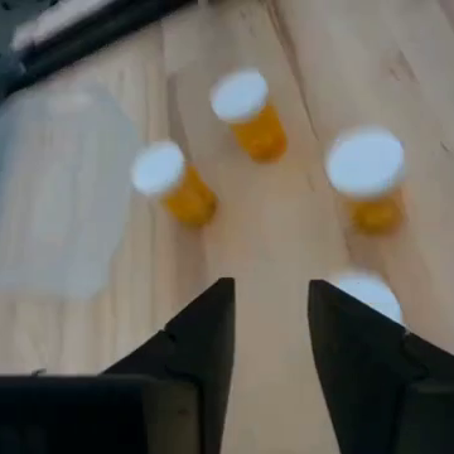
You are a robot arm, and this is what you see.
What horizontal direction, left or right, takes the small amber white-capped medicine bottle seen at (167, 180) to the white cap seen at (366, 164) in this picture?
right
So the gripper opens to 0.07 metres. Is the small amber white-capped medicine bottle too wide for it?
no
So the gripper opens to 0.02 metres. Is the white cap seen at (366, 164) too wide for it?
yes
